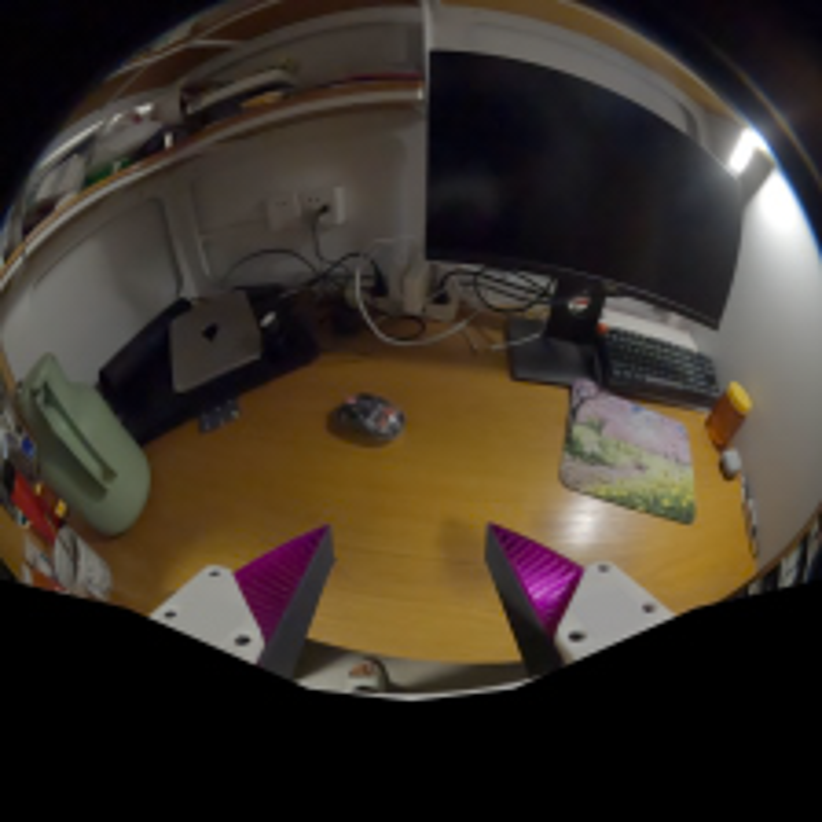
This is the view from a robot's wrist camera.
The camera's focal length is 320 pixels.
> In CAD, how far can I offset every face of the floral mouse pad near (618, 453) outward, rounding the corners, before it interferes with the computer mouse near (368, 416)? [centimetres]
22.3 centimeters
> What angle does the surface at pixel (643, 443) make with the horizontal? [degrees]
1 degree
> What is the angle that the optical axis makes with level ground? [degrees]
48 degrees
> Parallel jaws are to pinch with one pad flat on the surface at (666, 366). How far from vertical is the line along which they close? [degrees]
15 degrees
